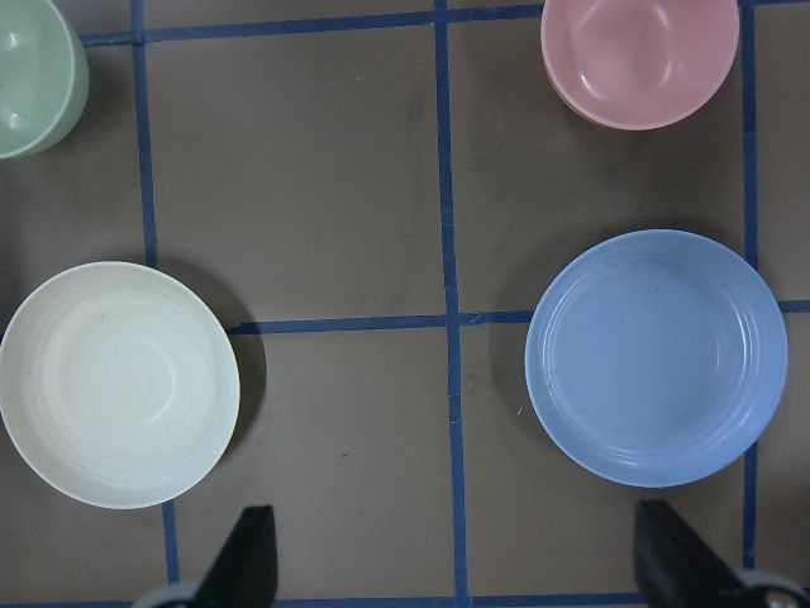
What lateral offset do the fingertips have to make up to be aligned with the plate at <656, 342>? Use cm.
18.7 centimeters right.
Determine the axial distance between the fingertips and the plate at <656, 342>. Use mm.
315 millimeters.
